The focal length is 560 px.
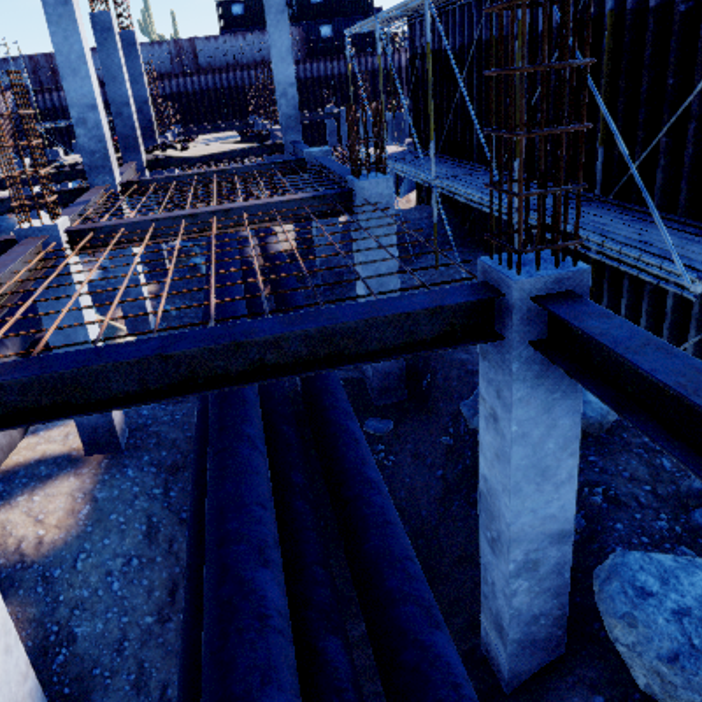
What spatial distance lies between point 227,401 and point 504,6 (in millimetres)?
5292

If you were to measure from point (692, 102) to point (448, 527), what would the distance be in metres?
6.75

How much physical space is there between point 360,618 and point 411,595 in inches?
107

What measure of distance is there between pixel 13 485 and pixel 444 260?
10.7 m

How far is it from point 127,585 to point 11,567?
1500 millimetres

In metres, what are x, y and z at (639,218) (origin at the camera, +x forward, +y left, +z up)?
(8.52, -4.31, 2.02)

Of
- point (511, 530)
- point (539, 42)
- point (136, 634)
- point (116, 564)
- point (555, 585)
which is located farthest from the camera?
point (539, 42)

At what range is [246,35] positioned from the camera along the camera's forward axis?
38.9 m

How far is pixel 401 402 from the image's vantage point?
1024cm

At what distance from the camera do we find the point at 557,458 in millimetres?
4835

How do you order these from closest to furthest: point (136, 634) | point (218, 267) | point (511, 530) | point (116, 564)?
point (511, 530), point (136, 634), point (116, 564), point (218, 267)

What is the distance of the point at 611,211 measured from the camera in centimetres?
905

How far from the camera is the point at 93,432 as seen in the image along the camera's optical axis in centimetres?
923

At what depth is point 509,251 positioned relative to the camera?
4.17 meters

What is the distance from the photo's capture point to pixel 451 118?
1529cm

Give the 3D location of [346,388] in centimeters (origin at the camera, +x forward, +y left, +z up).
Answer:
(1051, 11, -66)

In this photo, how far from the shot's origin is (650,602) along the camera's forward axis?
489cm

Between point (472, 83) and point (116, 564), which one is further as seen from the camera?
point (472, 83)

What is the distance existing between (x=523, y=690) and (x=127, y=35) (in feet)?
72.8

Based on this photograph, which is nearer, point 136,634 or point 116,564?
point 136,634

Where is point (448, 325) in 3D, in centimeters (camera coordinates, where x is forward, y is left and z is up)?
(439, -74, 22)

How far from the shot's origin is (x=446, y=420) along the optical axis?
931 cm

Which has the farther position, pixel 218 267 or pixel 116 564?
pixel 218 267
